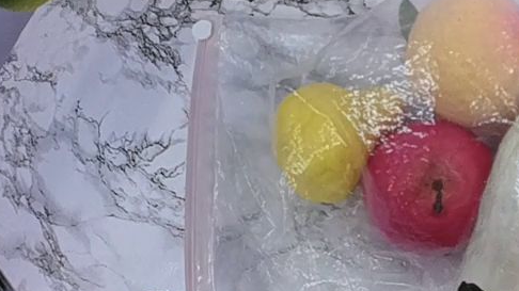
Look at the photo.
Check whether the width of the yellow fruit seen at 329,125 is under 1.4 inches. Yes or no?
Answer:
No
What is the distance between the camera and the yellow fruit seen at 329,125? Answer in inches.
Answer:
7.5 inches
